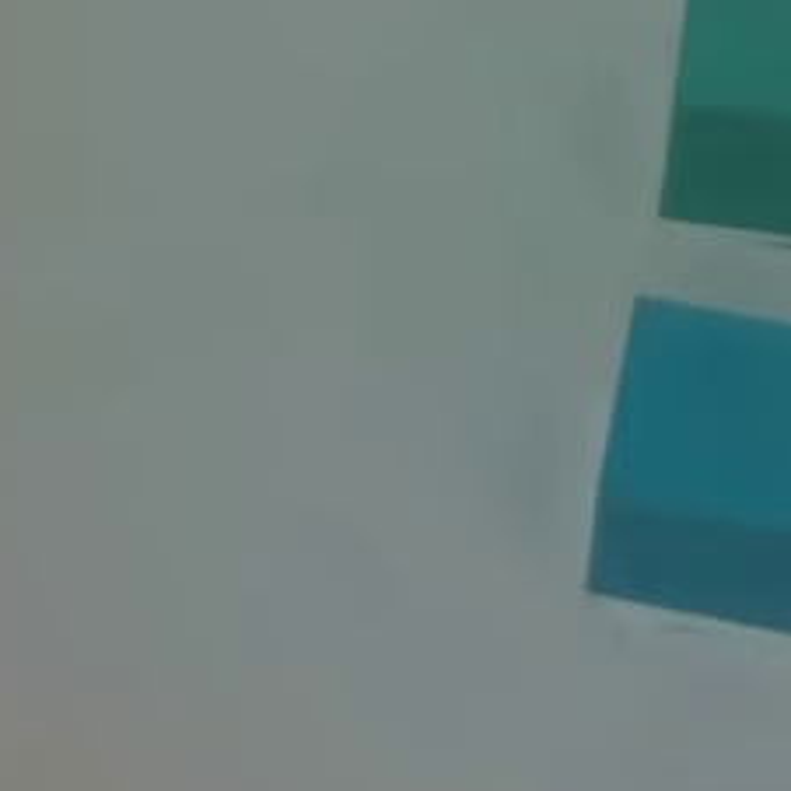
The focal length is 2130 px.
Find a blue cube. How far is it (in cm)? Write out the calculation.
Position in the image: (729, 456)
Endpoints: (702, 615), (755, 319)
Size in the image = √((755 − 702)² + (615 − 319)²) = 301 px
Actual size ≈ 5.3 cm
Depth = focal length × actual size / size in the image = 2130 × 5.3 / 301 = 37.5 cm
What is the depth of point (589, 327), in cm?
41.7
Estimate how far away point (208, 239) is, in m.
0.43
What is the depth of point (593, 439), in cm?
40.1
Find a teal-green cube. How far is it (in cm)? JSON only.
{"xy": [778, 96], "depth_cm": 40.9}
